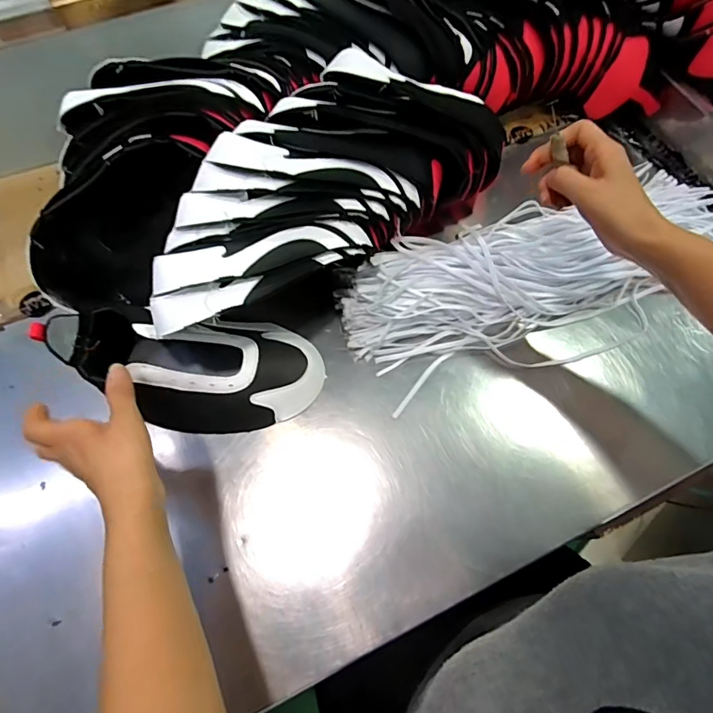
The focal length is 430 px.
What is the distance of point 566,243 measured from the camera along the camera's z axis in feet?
1.65

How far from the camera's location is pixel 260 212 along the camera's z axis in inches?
16.72

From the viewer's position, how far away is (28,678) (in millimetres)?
411

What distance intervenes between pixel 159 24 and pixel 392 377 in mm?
552

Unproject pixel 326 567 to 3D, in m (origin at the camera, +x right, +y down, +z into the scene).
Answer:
(-0.028, 0.209, 0.437)

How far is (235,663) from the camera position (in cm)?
41.4

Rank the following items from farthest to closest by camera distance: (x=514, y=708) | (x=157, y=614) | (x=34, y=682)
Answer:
1. (x=34, y=682)
2. (x=157, y=614)
3. (x=514, y=708)

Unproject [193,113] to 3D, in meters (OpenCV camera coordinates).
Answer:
(-0.177, -0.269, 0.488)

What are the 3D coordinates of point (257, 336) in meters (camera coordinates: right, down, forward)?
(-0.108, -0.023, 0.490)

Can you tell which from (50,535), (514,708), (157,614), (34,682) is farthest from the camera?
(50,535)

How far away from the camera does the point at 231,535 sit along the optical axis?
17.67 inches

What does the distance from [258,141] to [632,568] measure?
1.579 ft

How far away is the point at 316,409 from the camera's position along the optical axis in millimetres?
493

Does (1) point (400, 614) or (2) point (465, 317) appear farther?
(2) point (465, 317)

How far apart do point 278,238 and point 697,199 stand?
544 mm

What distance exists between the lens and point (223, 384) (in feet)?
1.51

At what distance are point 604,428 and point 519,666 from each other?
300 millimetres

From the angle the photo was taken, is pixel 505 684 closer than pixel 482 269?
Yes

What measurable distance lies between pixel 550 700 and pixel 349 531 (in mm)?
250

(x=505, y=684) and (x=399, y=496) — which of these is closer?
(x=505, y=684)

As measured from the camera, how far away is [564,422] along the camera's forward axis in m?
0.47

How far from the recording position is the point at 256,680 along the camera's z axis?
1.324ft

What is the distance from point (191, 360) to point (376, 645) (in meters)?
0.36
